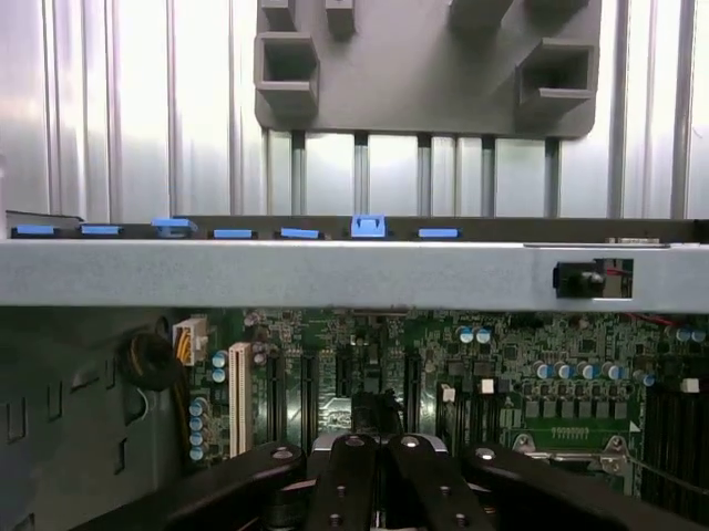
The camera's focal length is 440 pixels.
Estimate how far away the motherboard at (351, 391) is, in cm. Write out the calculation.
Real span: about 27.4 cm
Edges: (191, 384), (644, 404)
Span in the image = sqrt((644 - 191)^2 + (404 - 384)^2) = 453 px
Depth = focal length * real span / span in the image = 440 * 27.4 / 453 = 26.6 cm
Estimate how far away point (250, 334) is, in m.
0.263
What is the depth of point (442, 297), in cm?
10.8
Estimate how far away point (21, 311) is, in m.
0.146
